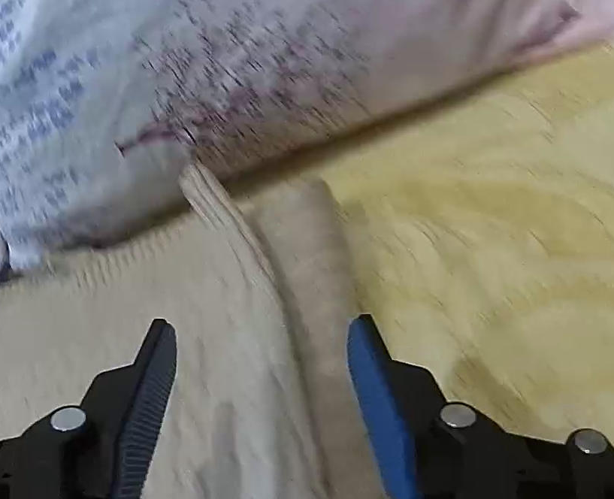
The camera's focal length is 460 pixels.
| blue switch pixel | Not visible. |
